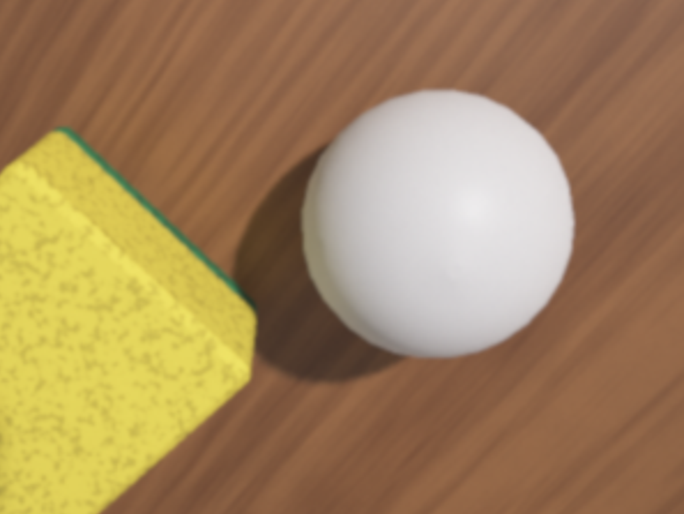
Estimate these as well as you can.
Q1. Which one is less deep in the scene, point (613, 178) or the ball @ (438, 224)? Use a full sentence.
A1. Looking at point (613, 178) and the ball @ (438, 224), what sits nearer the lens is the ball @ (438, 224).

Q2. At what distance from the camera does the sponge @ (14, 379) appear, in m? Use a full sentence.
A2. Along the camera's viewing axis, the sponge @ (14, 379) is 0.192m out.

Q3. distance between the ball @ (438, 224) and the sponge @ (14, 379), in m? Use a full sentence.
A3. The real-world distance between the ball @ (438, 224) and the sponge @ (14, 379) is approximately 0.098m.

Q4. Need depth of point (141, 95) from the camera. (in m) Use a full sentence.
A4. The picture puts point (141, 95) at a depth of 0.214m.

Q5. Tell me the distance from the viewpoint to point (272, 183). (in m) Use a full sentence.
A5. Looking through the camera, point (272, 183) is about 0.223m away.

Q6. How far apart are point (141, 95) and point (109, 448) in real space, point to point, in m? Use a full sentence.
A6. The distance separating point (141, 95) and point (109, 448) is roughly 0.083m.

